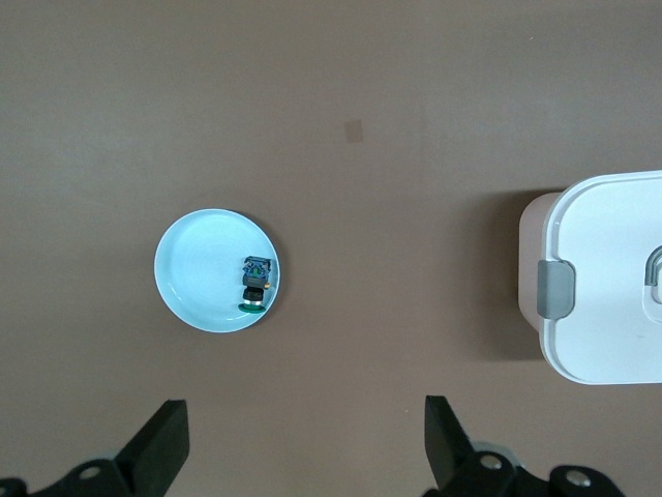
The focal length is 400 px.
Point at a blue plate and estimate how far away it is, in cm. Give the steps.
Location: (203, 251)
Endpoints: (216, 209), (216, 331)
Size in pixels = 331 − 209 = 122 px
Real size ≈ 18.2 cm
Distance from the camera = focal length × real size ÷ size in pixels = 400 × 18.2 ÷ 122 = 59.7 cm
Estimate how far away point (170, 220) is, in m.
0.590
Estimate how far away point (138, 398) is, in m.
0.640
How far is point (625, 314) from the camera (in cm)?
43.4
